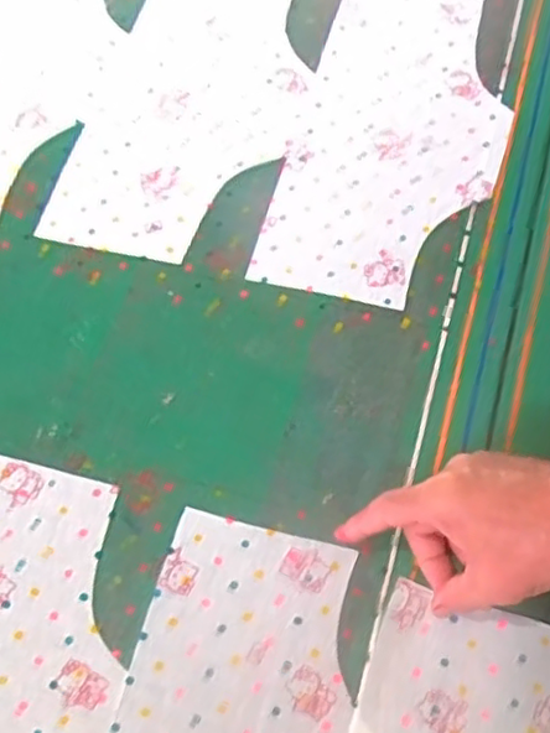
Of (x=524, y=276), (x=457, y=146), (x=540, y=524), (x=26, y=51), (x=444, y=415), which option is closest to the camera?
(x=540, y=524)

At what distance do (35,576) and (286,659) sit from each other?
7.06 inches

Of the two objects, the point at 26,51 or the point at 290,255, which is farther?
the point at 26,51

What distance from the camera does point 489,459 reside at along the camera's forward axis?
1.443 feet

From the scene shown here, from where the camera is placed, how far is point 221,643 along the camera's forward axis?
0.480m

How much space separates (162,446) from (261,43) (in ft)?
1.230

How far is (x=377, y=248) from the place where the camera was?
2.024 ft

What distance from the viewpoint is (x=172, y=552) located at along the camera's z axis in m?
0.511

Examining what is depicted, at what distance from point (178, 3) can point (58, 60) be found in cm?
11.6

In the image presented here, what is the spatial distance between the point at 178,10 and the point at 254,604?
528 mm

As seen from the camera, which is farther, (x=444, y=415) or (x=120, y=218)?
(x=120, y=218)

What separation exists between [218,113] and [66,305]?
21.4cm

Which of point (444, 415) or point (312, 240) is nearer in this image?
point (444, 415)

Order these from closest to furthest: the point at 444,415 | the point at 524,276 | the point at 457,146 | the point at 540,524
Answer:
1. the point at 540,524
2. the point at 444,415
3. the point at 524,276
4. the point at 457,146

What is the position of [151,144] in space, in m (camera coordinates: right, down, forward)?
(-0.095, -0.174, 0.693)

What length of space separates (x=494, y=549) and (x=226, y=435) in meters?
0.220

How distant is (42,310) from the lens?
2.041ft

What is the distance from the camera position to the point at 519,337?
22.06 inches

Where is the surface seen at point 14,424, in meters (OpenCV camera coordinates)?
(-0.183, 0.047, 0.577)

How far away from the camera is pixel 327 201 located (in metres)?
0.644

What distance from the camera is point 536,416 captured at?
525 mm

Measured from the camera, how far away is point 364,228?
62.6cm

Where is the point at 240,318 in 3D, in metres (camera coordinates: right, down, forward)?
(-0.022, -0.031, 0.597)
